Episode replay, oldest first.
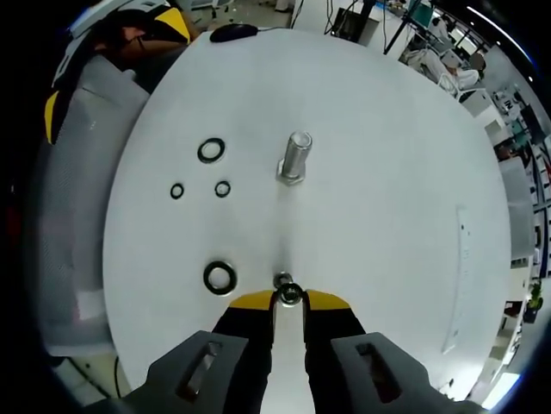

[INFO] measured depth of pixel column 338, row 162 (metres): 0.21
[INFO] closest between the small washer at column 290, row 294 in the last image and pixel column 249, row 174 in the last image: small washer at column 290, row 294 in the last image
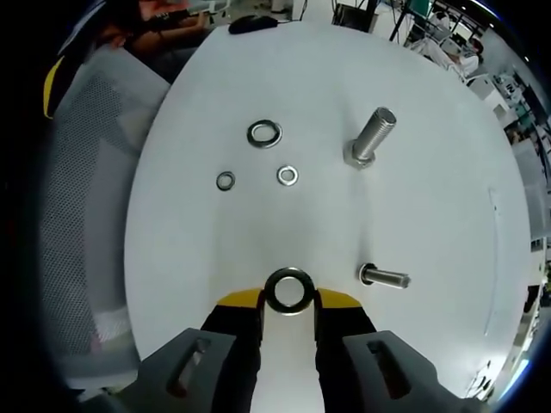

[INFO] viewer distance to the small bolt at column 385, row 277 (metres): 0.10
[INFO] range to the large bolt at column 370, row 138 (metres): 0.13
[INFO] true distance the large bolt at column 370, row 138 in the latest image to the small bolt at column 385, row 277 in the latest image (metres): 0.11
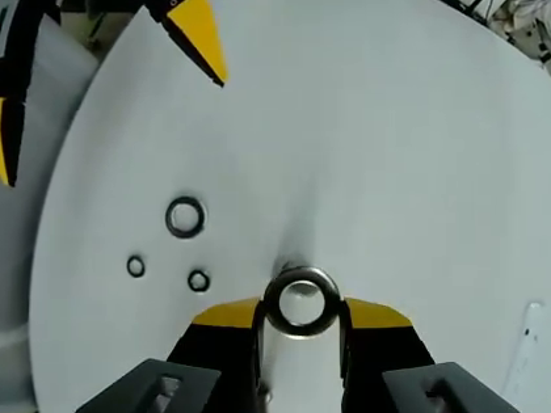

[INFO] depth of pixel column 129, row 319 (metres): 0.20
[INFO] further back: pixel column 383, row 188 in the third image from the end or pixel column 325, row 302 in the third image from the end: pixel column 383, row 188 in the third image from the end
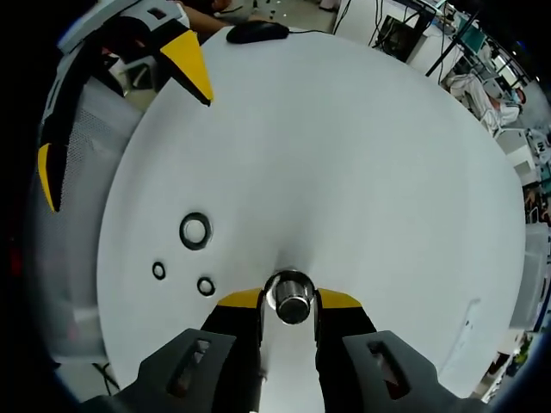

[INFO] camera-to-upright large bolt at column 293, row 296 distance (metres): 0.09
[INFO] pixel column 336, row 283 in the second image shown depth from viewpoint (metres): 0.14
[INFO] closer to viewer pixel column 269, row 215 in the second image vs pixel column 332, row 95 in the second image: pixel column 269, row 215 in the second image
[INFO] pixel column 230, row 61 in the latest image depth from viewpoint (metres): 0.20
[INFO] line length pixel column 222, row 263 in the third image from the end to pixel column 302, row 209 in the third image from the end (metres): 0.08
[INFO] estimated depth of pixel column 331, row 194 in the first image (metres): 0.20
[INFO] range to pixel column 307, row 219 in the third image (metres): 0.23
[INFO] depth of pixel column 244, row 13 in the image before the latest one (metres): 0.26
